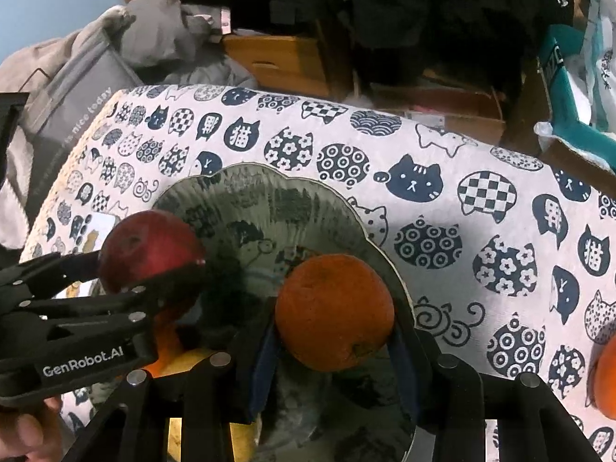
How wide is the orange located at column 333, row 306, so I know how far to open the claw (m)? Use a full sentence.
A grasp on the orange located at column 333, row 306 requires a jaw opening of about 0.041 m.

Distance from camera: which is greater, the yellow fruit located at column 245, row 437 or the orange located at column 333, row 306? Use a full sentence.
Between the orange located at column 333, row 306 and the yellow fruit located at column 245, row 437, the one that lies farther from the camera is the yellow fruit.

